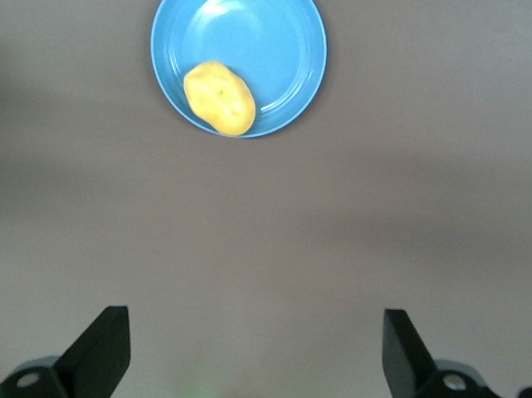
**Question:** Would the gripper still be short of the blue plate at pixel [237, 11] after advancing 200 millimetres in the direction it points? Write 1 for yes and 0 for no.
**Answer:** 1

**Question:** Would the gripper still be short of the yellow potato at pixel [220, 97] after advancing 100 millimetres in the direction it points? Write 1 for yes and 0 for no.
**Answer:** 1

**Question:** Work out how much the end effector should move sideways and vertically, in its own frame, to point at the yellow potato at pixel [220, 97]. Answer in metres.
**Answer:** left 0.06 metres, up 0.09 metres

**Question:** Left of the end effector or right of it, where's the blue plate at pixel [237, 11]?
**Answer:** left

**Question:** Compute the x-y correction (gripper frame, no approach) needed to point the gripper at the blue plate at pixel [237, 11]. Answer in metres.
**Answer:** left 0.04 metres, up 0.19 metres

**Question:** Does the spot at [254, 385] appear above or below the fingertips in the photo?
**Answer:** below

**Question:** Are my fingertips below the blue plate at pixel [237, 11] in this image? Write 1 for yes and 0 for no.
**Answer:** 1

